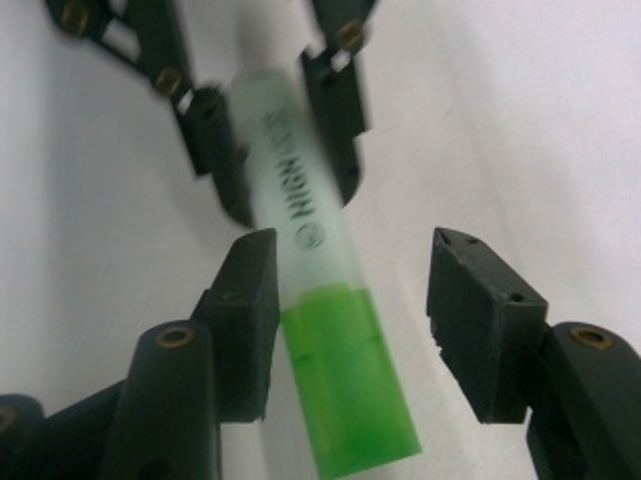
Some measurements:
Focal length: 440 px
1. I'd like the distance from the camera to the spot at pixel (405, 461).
The camera is 13.9 centimetres from the spot at pixel (405, 461).
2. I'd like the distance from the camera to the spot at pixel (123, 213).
The camera is 16.0 centimetres from the spot at pixel (123, 213).
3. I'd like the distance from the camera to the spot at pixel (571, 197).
The camera is 17.8 centimetres from the spot at pixel (571, 197).
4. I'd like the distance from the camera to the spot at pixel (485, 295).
The camera is 7.6 centimetres from the spot at pixel (485, 295).
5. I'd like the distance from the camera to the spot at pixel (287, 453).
The camera is 13.7 centimetres from the spot at pixel (287, 453).
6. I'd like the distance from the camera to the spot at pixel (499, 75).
The camera is 19.9 centimetres from the spot at pixel (499, 75).
